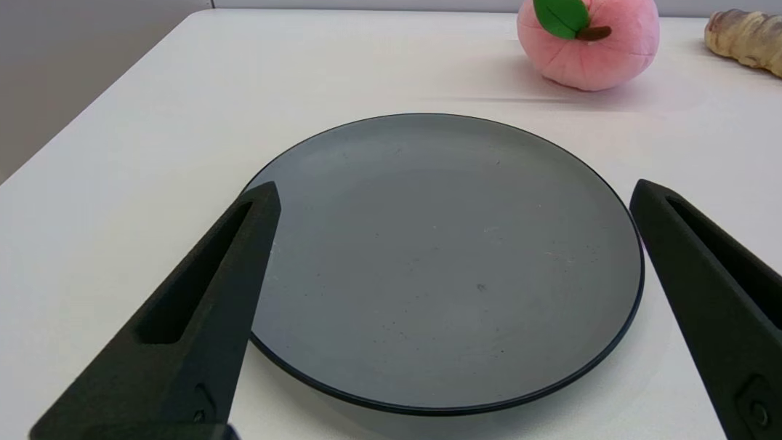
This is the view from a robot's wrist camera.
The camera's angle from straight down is 48°.
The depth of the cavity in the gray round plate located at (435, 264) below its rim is 15 millimeters.
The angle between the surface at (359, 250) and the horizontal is 2°.
